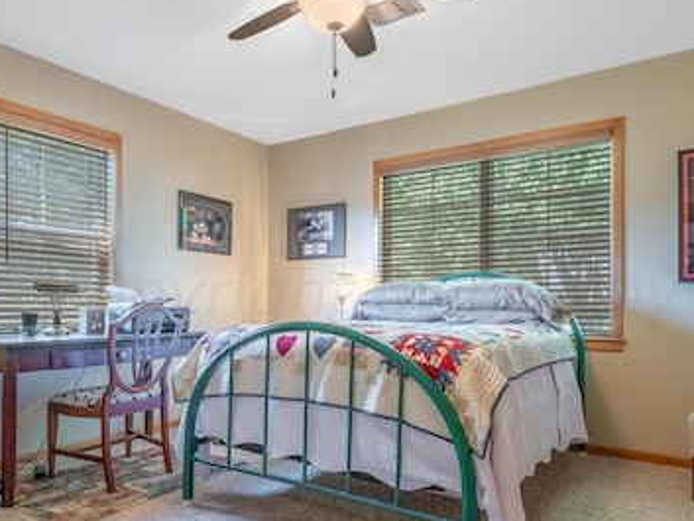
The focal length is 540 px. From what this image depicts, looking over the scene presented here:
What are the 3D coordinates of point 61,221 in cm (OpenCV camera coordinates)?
(-179, -24, 331)

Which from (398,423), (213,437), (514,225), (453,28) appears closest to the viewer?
(398,423)

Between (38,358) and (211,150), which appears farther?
(211,150)

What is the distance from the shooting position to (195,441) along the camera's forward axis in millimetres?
2408

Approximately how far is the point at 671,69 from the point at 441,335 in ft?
8.08

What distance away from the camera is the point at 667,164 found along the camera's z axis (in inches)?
132

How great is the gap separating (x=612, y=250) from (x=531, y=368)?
1546mm

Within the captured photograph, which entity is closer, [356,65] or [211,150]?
[356,65]

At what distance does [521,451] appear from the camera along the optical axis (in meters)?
1.99

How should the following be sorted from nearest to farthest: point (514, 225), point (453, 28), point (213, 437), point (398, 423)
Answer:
point (398, 423) → point (213, 437) → point (453, 28) → point (514, 225)

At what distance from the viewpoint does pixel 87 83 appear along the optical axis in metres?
3.49

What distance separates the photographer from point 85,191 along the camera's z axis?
346 centimetres

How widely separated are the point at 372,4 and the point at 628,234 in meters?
2.12

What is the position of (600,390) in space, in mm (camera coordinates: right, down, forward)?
(1585, 829, 3437)

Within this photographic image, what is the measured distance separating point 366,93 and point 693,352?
2617 millimetres

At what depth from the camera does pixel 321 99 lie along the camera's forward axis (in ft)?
13.1

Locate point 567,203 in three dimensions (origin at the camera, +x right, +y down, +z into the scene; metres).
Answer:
(1.44, -0.36, 3.68)

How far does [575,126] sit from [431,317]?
1.58 m

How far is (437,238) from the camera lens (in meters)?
4.18

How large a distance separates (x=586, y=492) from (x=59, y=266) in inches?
128

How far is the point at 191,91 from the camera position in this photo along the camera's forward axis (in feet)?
12.4

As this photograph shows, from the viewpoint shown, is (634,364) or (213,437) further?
(634,364)

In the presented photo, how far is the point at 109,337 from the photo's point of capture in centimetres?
260
